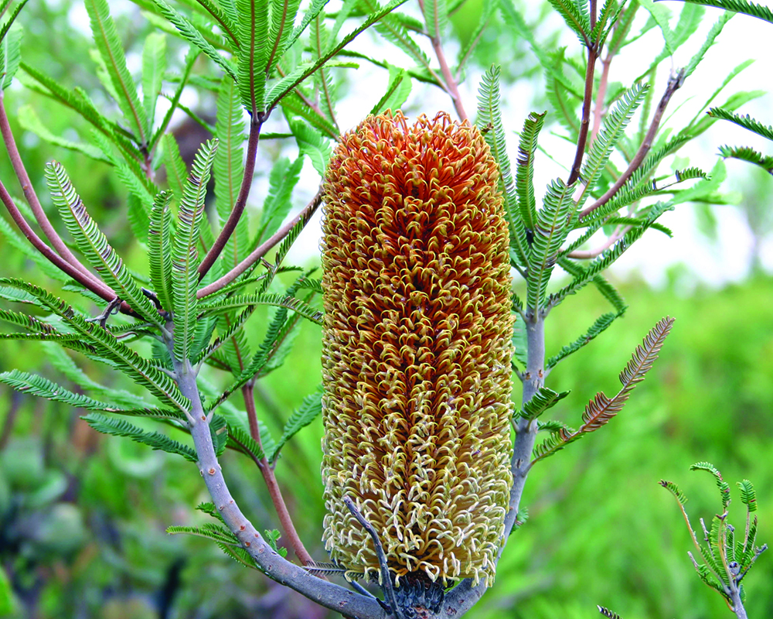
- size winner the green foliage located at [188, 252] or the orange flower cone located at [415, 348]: the orange flower cone
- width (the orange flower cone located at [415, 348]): 7.2 centimetres
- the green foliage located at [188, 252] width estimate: 0.9 centimetres
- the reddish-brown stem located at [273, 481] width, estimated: 0.4 centimetres
